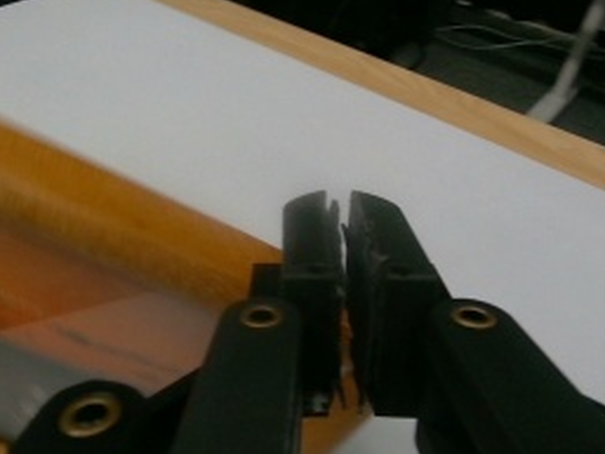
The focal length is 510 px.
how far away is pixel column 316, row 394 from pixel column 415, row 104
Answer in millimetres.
approximately 416 millimetres

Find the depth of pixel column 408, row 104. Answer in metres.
approximately 0.462 metres

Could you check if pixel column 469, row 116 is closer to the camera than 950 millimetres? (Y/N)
Y

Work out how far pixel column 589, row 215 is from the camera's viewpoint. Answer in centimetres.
approximately 34.5 centimetres

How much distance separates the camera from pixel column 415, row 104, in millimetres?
approximately 463 millimetres

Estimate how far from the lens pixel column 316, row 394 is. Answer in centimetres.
approximately 8.3 centimetres

